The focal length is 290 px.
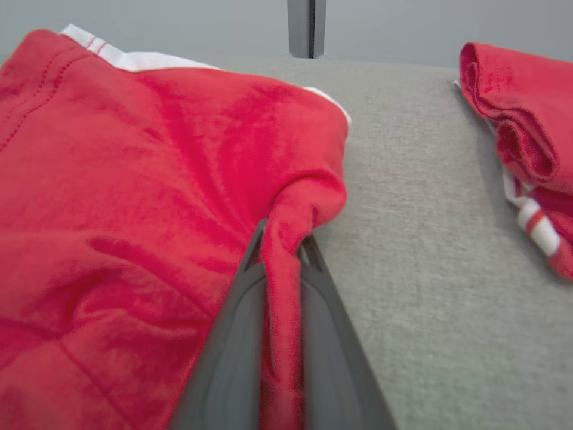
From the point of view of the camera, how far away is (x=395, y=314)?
103 millimetres

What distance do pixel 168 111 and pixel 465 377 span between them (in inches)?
5.97

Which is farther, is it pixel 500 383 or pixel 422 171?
pixel 422 171

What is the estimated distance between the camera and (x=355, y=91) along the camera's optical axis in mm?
212

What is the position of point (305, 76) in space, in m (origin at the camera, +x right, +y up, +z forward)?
(0.015, 0.111, 0.231)

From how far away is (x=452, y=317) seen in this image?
10.2cm

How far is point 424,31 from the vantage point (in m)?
0.46

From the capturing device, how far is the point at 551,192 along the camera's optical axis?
11.5cm

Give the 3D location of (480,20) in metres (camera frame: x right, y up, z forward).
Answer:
(0.296, 0.297, 0.429)

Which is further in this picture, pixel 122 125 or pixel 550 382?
pixel 122 125

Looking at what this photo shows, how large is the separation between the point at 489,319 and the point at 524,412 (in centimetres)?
2.8

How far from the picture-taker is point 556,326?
0.10 m

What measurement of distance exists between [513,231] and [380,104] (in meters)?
0.12

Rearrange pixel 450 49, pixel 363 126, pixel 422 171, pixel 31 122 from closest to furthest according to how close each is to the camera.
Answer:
pixel 31 122, pixel 422 171, pixel 363 126, pixel 450 49

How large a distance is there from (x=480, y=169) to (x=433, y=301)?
85 millimetres

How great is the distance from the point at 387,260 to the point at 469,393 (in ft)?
0.16

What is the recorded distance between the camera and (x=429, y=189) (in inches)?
5.56

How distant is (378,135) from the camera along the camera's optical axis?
17.1 cm

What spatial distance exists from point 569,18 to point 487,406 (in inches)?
22.87

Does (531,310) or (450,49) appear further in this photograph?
(450,49)

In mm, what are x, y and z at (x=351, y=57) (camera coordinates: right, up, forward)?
(115, 280, 515)

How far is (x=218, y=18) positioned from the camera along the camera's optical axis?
20.43 inches

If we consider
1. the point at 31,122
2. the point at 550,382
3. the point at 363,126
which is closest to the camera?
the point at 550,382
